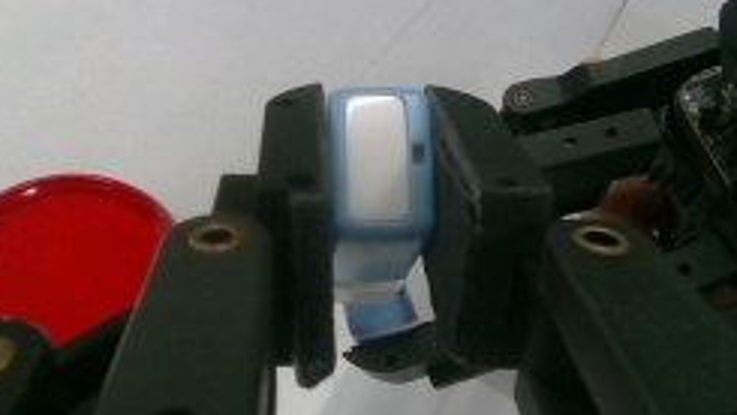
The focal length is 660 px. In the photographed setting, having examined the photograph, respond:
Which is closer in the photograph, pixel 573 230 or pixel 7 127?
pixel 573 230

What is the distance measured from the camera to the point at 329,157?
0.097m

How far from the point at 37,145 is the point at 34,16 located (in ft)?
0.271

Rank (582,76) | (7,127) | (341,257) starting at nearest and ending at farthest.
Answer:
(341,257) → (582,76) → (7,127)

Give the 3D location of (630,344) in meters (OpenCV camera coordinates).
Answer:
(0.025, 0.013, 0.063)

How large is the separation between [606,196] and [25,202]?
0.618 feet

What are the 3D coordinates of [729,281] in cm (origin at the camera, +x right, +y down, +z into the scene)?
(8.1, 1.7, 15.2)

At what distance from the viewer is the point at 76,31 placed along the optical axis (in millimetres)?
294

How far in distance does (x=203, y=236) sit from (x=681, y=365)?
54 mm

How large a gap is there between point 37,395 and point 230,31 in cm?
27.9

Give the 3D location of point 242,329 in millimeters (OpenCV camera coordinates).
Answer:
(-13, 12, 64)

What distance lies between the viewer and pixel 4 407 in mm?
54

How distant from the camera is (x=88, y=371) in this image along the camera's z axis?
2.89 inches

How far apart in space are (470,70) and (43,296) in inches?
8.95

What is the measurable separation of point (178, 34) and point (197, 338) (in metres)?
0.272

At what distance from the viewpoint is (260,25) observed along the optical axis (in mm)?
324

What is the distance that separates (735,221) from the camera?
150 mm

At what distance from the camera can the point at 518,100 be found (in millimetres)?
176

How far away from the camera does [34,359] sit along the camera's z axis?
0.195 feet

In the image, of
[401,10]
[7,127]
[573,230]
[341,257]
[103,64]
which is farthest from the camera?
[401,10]

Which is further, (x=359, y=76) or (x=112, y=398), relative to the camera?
(x=359, y=76)

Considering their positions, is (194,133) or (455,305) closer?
(455,305)

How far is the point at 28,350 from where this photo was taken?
0.061 meters
